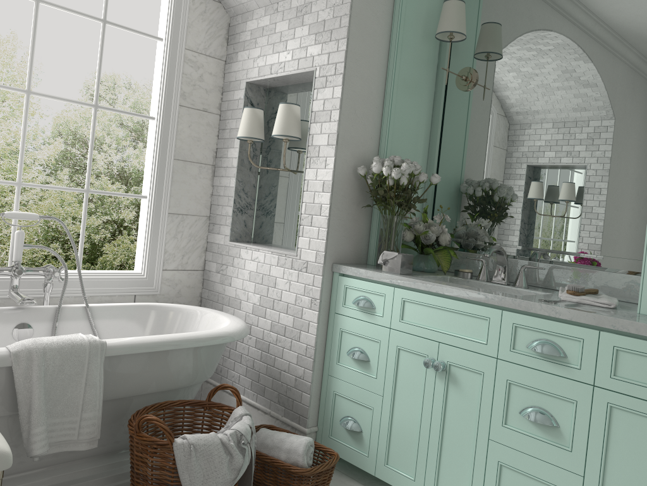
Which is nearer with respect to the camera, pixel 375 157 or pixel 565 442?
pixel 565 442

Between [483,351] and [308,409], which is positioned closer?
[483,351]

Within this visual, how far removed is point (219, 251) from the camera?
3.88 metres

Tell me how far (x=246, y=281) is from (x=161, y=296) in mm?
624

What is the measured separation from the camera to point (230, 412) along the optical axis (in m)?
2.59

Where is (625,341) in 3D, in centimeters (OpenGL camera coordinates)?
(112, -45, -207)

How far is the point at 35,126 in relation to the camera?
786 centimetres

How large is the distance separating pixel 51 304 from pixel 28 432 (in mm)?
1282

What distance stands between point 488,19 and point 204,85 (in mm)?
1913

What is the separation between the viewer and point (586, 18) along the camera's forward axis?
2968 mm

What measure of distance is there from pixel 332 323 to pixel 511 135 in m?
1.49

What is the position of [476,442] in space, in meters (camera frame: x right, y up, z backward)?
(0.68, -0.98, -2.47)

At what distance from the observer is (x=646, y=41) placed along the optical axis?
2.75 m

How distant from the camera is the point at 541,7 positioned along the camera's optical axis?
3.15 m

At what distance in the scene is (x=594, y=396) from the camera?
2131mm

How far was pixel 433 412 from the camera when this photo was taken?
264cm

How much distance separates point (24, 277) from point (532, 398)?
2.74 meters

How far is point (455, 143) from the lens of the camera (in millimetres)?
3498

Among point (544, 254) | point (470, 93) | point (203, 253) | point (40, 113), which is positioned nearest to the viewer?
point (544, 254)

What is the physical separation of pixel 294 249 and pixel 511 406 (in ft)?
5.52

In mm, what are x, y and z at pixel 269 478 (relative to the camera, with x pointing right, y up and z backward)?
(-253, -1210, -2623)

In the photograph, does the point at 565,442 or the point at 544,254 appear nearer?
the point at 565,442

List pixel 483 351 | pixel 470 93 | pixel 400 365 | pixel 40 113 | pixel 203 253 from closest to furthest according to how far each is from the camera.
pixel 483 351
pixel 400 365
pixel 470 93
pixel 203 253
pixel 40 113
